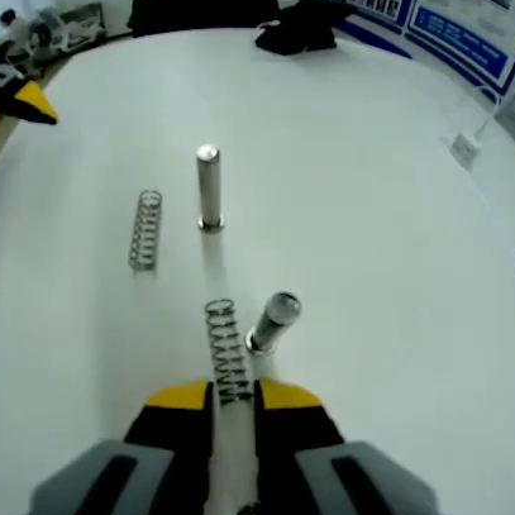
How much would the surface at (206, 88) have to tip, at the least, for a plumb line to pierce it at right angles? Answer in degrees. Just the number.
0

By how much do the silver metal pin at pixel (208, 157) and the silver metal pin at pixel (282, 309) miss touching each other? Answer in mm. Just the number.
64

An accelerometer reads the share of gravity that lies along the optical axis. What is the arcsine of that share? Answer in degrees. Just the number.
60

